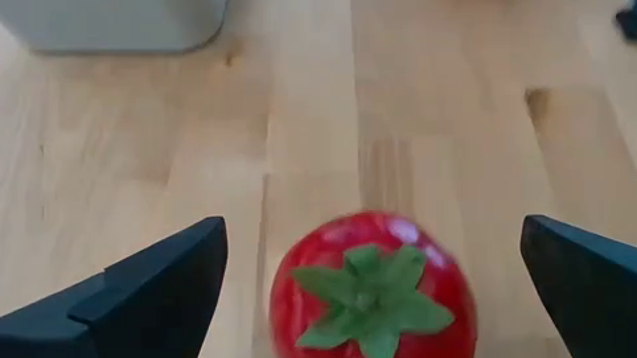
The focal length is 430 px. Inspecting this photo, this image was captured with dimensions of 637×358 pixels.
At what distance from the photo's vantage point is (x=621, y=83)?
23.6 cm

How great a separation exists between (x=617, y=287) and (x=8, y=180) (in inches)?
9.88

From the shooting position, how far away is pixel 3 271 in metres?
0.19

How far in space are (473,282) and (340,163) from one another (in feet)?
0.27

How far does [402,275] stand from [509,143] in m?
0.13

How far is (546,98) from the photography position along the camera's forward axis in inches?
9.14

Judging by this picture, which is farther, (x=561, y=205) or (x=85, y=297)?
(x=561, y=205)

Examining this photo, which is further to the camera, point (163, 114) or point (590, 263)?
point (163, 114)

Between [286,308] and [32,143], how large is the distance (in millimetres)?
180

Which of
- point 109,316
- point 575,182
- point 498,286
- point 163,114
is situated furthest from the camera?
point 163,114

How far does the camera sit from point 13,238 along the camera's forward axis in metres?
0.20

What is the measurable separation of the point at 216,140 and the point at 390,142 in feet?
0.30

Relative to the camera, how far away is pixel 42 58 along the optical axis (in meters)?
0.26

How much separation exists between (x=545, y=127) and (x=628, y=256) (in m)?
0.16

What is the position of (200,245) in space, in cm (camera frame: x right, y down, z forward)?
(-2.5, 1.4, 9.2)

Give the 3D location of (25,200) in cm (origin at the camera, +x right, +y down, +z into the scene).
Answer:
(-14.1, 1.0, 21.0)

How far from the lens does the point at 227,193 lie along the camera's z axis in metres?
0.21

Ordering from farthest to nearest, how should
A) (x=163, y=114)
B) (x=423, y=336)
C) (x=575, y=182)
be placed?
1. (x=163, y=114)
2. (x=575, y=182)
3. (x=423, y=336)

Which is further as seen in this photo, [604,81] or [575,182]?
[604,81]

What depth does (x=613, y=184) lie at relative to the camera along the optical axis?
0.674 ft

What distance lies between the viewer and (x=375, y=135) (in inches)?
8.79

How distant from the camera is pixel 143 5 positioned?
0.728 feet

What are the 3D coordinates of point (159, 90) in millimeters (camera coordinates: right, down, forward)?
(-89, -50, 241)
